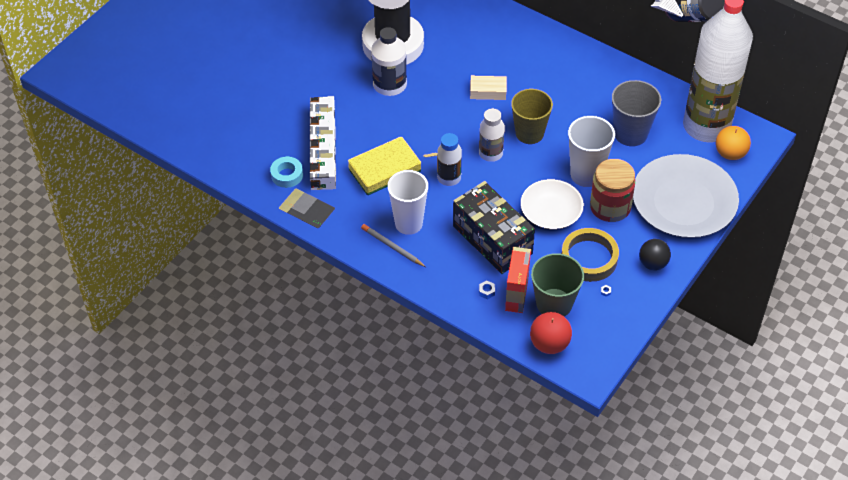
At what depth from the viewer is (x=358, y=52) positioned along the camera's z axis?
9.343ft

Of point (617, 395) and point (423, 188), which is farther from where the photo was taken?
point (617, 395)

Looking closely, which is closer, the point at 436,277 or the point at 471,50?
the point at 436,277

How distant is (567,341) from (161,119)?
2.905 ft

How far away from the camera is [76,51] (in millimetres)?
2854

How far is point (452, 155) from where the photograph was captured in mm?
2589

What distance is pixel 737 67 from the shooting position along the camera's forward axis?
8.383ft

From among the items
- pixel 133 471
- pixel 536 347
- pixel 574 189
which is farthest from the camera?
pixel 133 471

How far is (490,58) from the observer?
2.836m

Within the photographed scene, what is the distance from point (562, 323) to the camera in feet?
7.873

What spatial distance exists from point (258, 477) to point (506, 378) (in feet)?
2.002

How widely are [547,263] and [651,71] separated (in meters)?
0.549

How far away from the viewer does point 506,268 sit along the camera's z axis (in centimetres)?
252.7

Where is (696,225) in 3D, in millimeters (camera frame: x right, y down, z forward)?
(474, -25, 2585)

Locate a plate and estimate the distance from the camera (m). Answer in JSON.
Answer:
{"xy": [685, 195], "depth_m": 2.628}

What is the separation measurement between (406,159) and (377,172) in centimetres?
5.9

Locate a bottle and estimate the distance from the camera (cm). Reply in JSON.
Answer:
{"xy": [449, 160], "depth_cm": 259.3}

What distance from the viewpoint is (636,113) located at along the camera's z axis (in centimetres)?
271.9

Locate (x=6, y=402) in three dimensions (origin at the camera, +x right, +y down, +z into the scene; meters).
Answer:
(-0.954, 0.371, 3.397)
